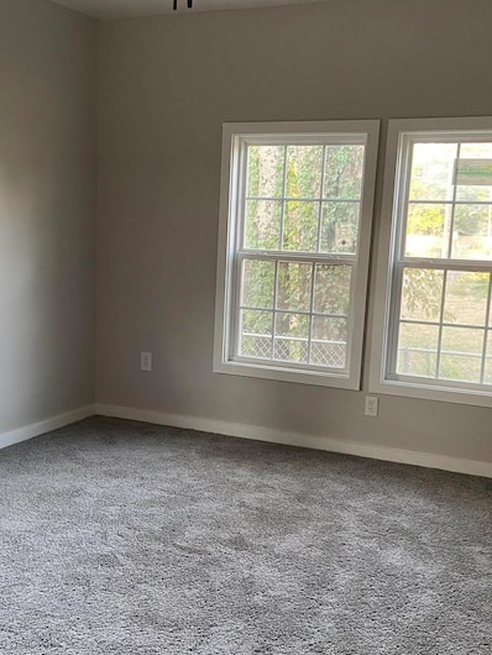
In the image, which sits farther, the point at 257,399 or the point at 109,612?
the point at 257,399

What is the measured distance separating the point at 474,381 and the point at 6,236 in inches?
109

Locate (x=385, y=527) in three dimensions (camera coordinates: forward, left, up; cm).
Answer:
(333, -64, -92)

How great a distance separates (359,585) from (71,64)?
350cm

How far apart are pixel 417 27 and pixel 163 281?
209cm

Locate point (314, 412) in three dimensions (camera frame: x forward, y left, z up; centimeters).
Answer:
(443, -42, -52)

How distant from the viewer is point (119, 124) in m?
4.77

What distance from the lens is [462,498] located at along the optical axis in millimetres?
3708

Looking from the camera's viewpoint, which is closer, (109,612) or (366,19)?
(109,612)

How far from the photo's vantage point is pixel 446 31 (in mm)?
3904

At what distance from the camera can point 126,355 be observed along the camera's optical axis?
4.94 m

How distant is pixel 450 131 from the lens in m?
3.95

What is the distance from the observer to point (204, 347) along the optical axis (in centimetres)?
468

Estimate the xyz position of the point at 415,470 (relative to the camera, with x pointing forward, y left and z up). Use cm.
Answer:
(411, -96, -81)

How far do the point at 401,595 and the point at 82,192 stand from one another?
10.6ft

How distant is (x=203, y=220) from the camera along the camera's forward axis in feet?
15.0

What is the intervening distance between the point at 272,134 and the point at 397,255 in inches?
40.5

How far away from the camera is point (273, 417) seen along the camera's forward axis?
4.55 metres

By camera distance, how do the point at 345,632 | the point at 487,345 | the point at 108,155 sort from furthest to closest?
the point at 108,155 → the point at 487,345 → the point at 345,632

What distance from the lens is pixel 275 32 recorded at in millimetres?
4275

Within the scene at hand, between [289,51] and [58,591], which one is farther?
[289,51]

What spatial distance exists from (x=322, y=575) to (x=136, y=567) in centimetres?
73

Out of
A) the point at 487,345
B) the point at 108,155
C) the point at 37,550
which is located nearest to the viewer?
the point at 37,550
